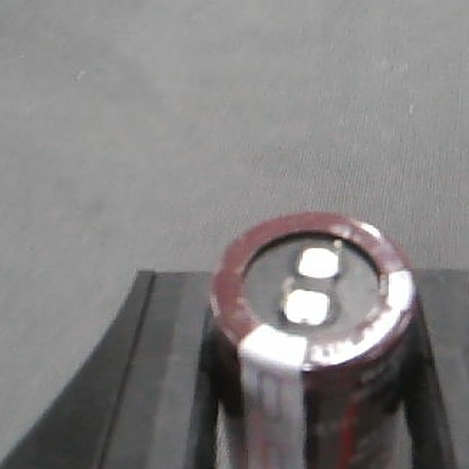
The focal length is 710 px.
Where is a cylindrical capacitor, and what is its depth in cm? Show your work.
Position in the image: (313, 289)
Edge pixels: (218, 354), (405, 354)
Span in pixels = 405 − 218 = 187 px
Actual span ≈ 2.5 cm
Distance = focal length × actual span / span in pixels = 710 × 2.5 / 187 = 9.5 cm
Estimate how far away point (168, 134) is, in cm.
52.3
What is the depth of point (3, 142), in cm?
51.1
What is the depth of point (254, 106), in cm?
54.5
